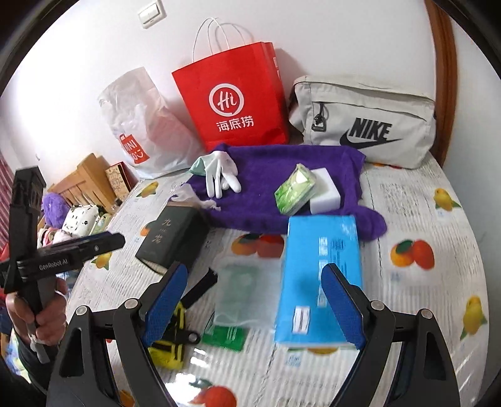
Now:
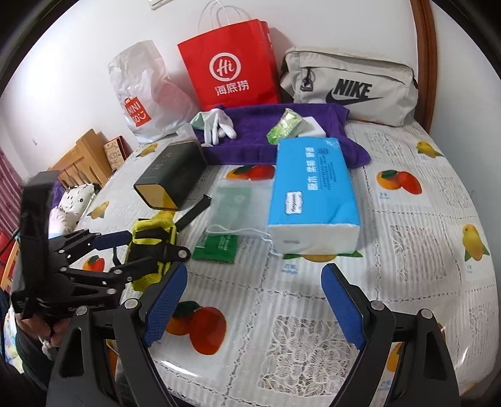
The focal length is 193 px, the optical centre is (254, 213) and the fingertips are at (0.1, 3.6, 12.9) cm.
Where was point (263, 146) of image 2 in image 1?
[270, 218]
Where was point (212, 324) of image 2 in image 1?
[224, 400]
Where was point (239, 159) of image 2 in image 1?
[245, 226]
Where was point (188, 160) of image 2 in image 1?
[189, 232]
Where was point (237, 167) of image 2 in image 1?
[243, 234]
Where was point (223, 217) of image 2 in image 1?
[230, 304]
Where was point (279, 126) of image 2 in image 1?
[289, 189]
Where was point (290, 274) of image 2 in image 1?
[293, 365]
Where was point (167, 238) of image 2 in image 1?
[176, 321]
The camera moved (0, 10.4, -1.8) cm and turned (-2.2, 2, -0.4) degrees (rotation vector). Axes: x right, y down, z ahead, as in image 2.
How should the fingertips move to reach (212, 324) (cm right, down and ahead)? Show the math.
In image 1: (224, 400)
Lens distortion: too large to triangulate
Depth ≈ 17.2 cm
Right of the camera ≈ -4.3 cm
Down from the camera ≈ 11.5 cm
Offset = (right, down, depth) - fingertips = (-4.3, 11.5, 17.2) - (0.1, 3.6, 12.9) = (-4.4, 7.9, 4.3) cm
Between the fingers? no
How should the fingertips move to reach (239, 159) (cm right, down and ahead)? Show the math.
In image 1: (245, 226)
Lens distortion: small
With the camera's turn undone = (245, 226) rotated by (2.2, -2, 0.4) degrees = (238, 219)
Shift in y = 219 - 159 = 60 px
Pixels from centre = 219 - 213 = 6 px
Depth = (focal length * move down - pixels from centre * move ahead) / shift = (193 * 10.4 - 6 * (-1.8)) / 60 = (2007.2 - (-10.8)) / 60 = 2018 / 60 = 33.6 cm
Right of the camera ≈ -2.7 cm
Down from the camera ≈ -9.6 cm
Offset = (right, down, depth) - fingertips = (-2.7, -9.6, 33.6) - (0.1, 3.6, 12.9) = (-2.8, -13.2, 20.7) cm
Between the fingers? no
